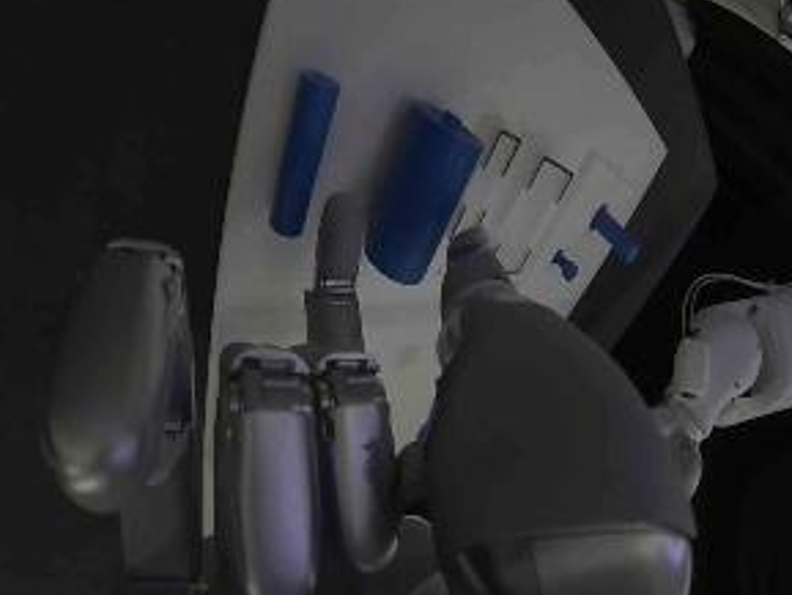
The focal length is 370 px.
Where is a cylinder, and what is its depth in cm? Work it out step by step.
Position in the image: (434, 157)
Endpoints: (385, 182), (454, 208)
Size in pixels = √((454 - 385)² + (208 - 182)²) = 74 px
Real size ≈ 3.0 cm
Depth = focal length × real size / size in pixels = 370 × 3.0 / 74 = 15.0 cm
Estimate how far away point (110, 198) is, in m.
0.108
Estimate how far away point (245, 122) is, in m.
0.118
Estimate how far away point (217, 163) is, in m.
0.126
